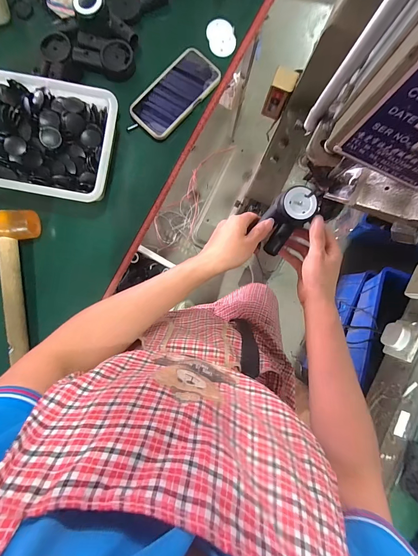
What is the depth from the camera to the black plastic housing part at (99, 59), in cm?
49.9
